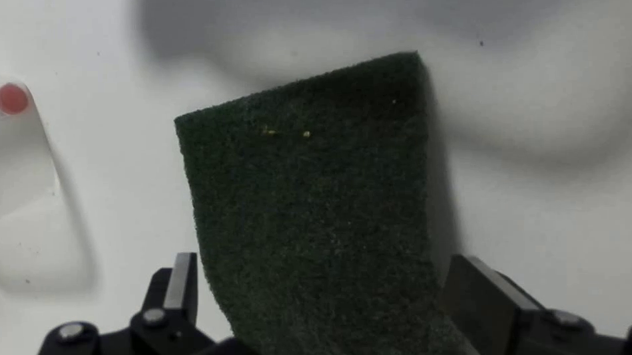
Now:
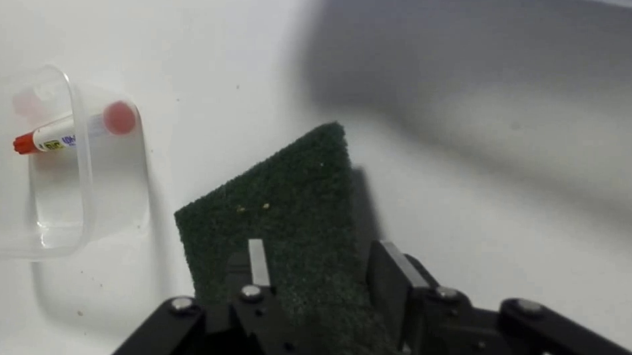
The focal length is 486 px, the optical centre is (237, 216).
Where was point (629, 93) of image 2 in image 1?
[367, 12]
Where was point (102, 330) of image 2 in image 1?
[50, 292]
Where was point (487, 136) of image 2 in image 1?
[284, 65]
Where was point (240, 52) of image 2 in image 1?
[94, 22]
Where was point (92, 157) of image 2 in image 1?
out of view
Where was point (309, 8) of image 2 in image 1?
out of view
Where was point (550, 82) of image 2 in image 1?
[315, 11]
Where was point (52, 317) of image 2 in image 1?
[8, 289]
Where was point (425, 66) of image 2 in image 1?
[229, 11]
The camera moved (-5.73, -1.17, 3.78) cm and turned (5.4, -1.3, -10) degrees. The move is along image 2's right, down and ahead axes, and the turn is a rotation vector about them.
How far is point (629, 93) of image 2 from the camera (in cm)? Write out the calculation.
In image 1: (367, 12)
Lens distortion: small
Without the rotation = (367, 12) rotated by (-5.4, 1.3, 10) degrees = (403, 88)
Parallax in x = 403 - 629 = -226 px
Pixels from centre = 403 - 237 = 166 px
Depth = (focal length * move right - pixels from centre * move ahead) / parallax = (486 * (-5.73) - 166 * 3.78) / (-226) = (-2784.78 - 627.48) / (-226) = -3412.26 / (-226) = 15.1 cm
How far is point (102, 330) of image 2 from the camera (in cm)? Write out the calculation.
In image 1: (50, 292)
Lens distortion: small
Without the rotation = (50, 292) rotated by (-5.4, 1.3, 10) degrees = (45, 305)
Parallax in x = 45 - 102 = -57 px
Pixels from centre = 45 - 237 = -192 px
Depth = (focal length * move right - pixels from centre * move ahead) / parallax = (486 * (-5.73) - (-192) * 3.78) / (-57) = (-2784.78 - (-725.76)) / (-57) = -2059.02 / (-57) = 36.1 cm
